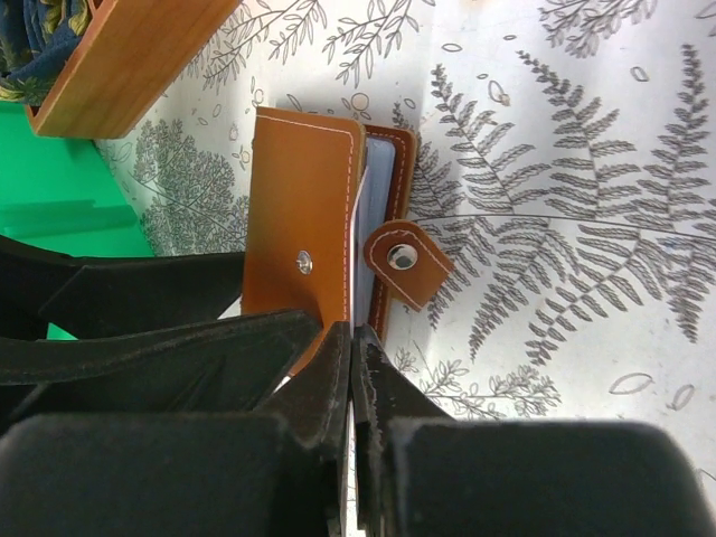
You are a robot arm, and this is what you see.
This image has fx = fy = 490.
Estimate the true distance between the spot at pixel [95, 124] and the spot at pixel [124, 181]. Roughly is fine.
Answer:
The distance is about 0.04m.
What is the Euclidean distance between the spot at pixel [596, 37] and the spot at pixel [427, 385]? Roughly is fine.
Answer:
Around 0.13m.
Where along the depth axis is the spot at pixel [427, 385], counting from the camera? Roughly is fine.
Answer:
The depth is 0.19m.
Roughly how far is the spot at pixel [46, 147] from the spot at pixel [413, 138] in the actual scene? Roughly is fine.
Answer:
I get 0.23m.
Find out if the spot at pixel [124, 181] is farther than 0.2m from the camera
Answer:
yes
